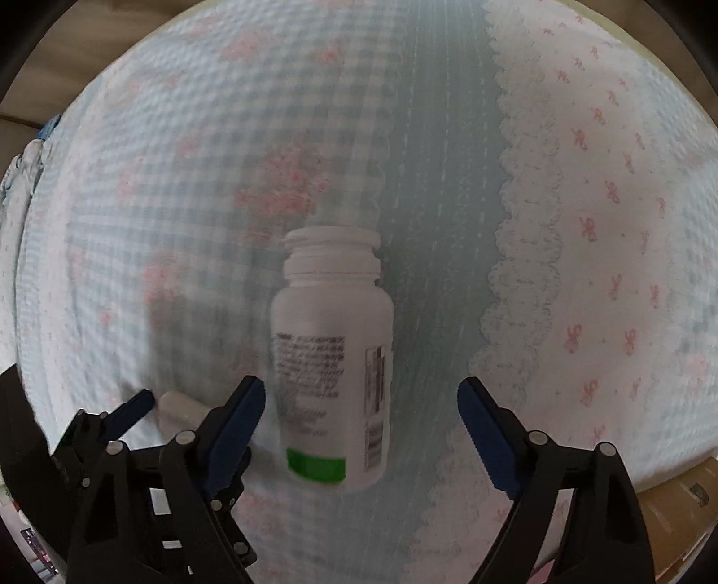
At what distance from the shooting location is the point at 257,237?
0.419 feet

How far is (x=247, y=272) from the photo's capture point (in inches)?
5.10

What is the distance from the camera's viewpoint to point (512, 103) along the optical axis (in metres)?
0.100

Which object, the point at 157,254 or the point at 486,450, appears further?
the point at 157,254

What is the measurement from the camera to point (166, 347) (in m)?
0.142

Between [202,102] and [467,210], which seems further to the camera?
[202,102]

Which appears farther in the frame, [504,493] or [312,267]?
[504,493]

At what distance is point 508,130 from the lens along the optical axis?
0.103 m

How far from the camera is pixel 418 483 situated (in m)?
0.121

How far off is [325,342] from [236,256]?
78mm

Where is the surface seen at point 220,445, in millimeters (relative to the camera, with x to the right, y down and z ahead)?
(-43, 43, 70)

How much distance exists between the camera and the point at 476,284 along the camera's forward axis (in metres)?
0.111

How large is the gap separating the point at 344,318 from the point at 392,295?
37 millimetres

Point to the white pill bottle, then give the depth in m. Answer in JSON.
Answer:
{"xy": [334, 360], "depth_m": 0.085}

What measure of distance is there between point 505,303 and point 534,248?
0.029m

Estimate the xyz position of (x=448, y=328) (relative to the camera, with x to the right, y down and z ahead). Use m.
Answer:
(0.038, 0.009, 0.114)

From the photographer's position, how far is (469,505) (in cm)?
11.7

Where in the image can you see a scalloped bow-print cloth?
(606, 225)
